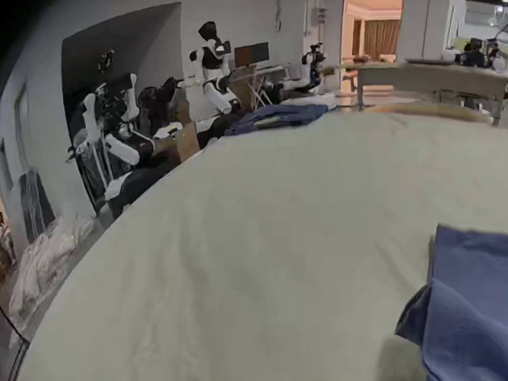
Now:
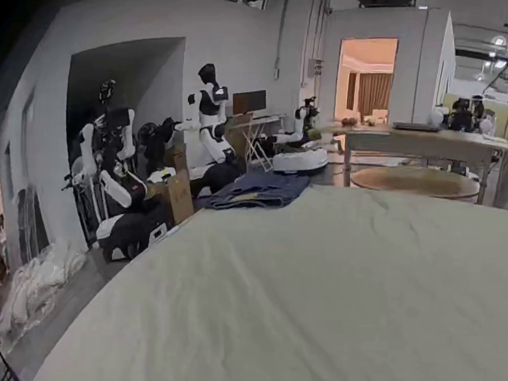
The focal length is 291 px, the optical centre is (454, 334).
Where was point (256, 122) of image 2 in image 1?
[260, 72]
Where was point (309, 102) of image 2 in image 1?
[315, 48]
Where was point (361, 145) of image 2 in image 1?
[373, 80]
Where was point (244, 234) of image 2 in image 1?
[271, 146]
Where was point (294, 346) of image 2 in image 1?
[328, 208]
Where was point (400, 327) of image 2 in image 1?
[425, 195]
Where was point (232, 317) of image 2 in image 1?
[267, 196]
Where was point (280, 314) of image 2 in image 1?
[313, 190]
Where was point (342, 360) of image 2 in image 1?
[373, 214]
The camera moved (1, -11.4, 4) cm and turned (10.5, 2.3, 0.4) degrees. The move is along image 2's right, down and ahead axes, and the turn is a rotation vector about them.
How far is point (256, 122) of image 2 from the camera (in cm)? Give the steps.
In image 1: (260, 72)
Lens distortion: too large to triangulate
Depth by eye ≈ 270.7 cm
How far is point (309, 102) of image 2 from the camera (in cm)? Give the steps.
In image 1: (315, 48)
Lens distortion: too large to triangulate
Depth by eye ≈ 237.5 cm
